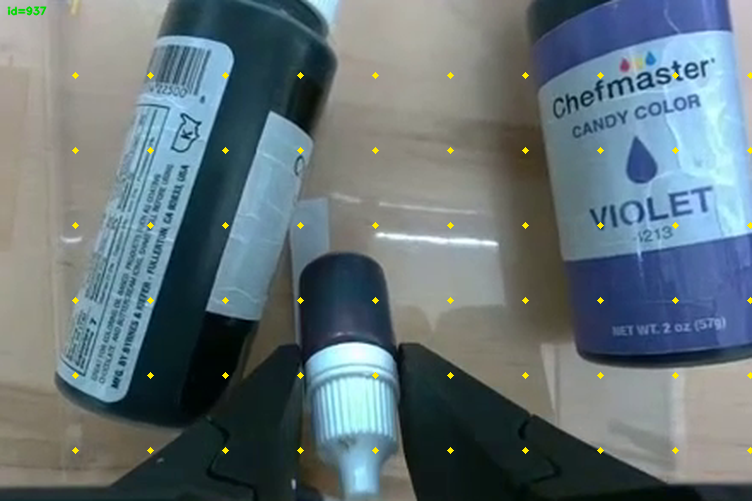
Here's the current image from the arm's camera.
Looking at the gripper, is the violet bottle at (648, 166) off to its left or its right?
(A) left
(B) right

B

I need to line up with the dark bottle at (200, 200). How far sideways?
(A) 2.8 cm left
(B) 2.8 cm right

A

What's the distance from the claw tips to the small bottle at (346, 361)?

1.5 cm

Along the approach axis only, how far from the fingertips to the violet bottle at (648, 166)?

0.8 cm

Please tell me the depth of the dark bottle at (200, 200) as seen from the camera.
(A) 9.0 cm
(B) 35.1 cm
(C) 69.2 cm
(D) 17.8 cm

A

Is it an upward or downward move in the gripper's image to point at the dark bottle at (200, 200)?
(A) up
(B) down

A

